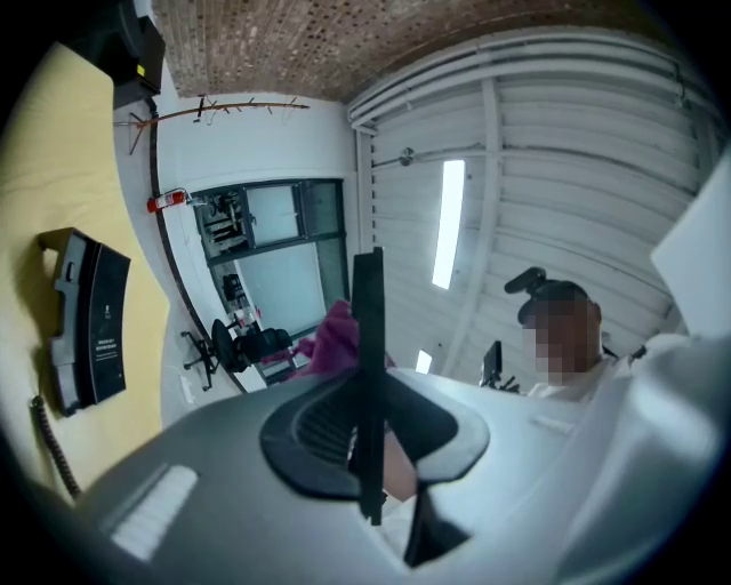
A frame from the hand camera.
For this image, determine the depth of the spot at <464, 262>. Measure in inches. 66.3 in
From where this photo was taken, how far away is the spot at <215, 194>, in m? 1.532 m
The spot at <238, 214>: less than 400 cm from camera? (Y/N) Y
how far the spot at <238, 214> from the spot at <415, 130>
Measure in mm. 2404 mm
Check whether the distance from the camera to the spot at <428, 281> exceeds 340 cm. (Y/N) N
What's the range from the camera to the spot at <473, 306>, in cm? 156.2 cm
